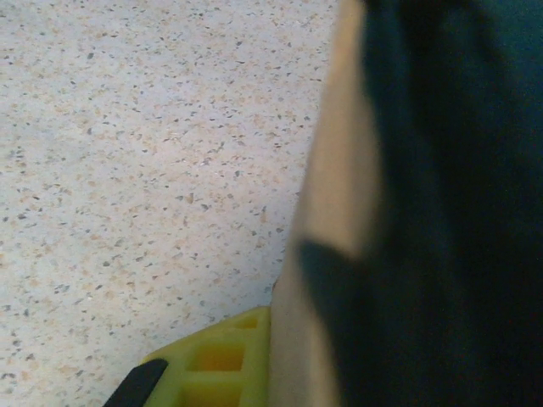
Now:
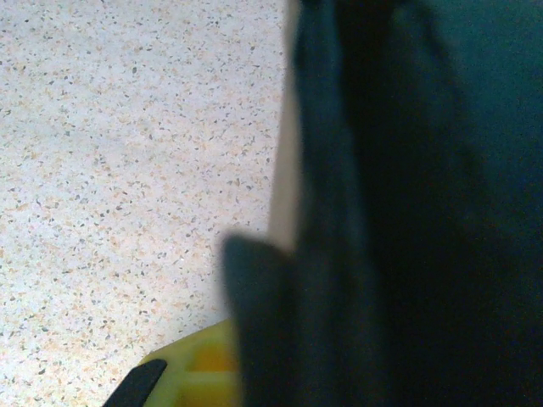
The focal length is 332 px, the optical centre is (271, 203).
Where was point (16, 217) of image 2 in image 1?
out of view
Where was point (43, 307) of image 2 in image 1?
out of view
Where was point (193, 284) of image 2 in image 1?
[95, 338]
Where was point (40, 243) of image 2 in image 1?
out of view
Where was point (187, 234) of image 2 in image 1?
[106, 262]
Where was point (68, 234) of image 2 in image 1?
out of view
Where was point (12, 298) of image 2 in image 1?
out of view
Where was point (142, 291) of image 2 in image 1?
[17, 341]
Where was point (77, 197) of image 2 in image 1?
out of view
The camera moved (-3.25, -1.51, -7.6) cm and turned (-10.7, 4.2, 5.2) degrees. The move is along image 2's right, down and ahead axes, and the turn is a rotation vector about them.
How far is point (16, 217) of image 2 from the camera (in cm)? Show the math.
Same point in image 1: out of view, so can't triangulate
Depth ≈ 22.7 cm
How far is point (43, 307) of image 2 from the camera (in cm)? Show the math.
Same point in image 1: out of view, so can't triangulate
Depth ≈ 21.8 cm
